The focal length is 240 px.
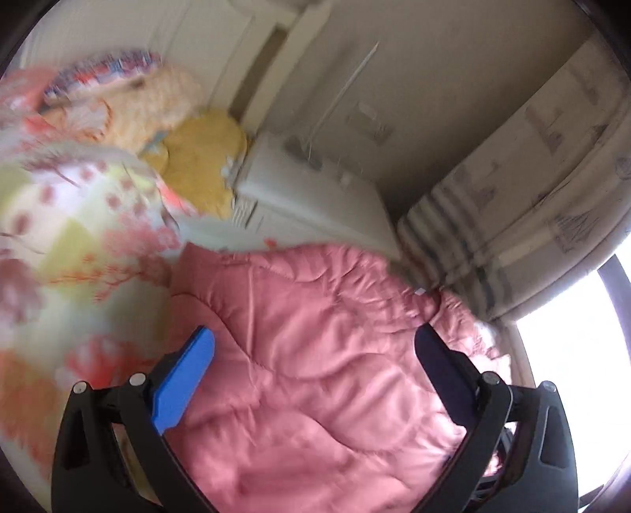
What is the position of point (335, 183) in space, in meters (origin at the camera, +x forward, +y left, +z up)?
(0.769, -0.068, 0.252)

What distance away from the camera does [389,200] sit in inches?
40.63

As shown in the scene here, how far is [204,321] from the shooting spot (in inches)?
5.07

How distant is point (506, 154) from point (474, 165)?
0.134m

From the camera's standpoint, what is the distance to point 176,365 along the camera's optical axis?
73 mm

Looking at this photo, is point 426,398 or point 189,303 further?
point 426,398

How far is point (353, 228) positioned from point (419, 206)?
33.4cm

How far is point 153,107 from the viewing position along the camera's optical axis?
15.63 inches

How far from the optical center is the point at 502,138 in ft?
1.911

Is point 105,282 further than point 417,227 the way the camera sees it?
No

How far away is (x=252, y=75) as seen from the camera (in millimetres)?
604

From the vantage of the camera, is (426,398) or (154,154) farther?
(154,154)

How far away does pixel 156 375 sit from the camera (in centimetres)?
6.5

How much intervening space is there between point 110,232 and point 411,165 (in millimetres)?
1020

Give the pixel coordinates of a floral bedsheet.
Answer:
(59, 237)

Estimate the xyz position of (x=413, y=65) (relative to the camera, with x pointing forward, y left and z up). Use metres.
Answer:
(0.593, -0.344, 0.678)

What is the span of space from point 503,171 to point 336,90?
0.625 metres

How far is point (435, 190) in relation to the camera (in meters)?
0.783
